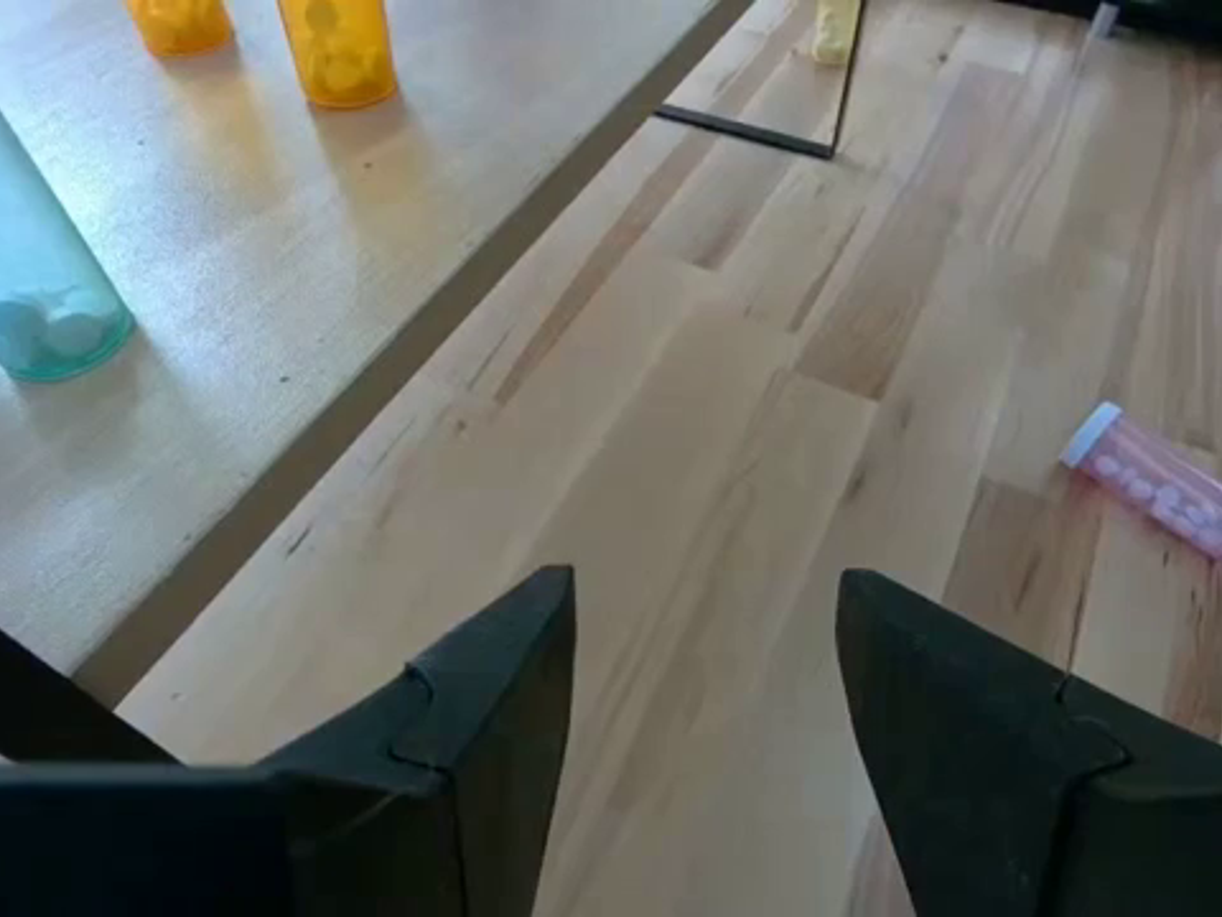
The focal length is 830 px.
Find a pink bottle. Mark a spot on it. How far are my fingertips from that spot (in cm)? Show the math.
Where the fingertips would meet: at (723, 609), depth: about 11.0 cm
Pink bottle: at (1118, 454), depth: about 29.3 cm
Ahead = object depth - fingertip depth = 29.3 - 11.0 = 18.3 cm
Right of the fingertips: about 15.8 cm
Down from the fingertips: about -2.3 cm
Distance = sqrt(ahead^2 + right^2 + down^2) = sqrt(18.3^2 + 15.8^2 + (-2.3)^2) = 24.3 cm
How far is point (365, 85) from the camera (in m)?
0.194
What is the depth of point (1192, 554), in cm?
28.7
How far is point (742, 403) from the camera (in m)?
0.331
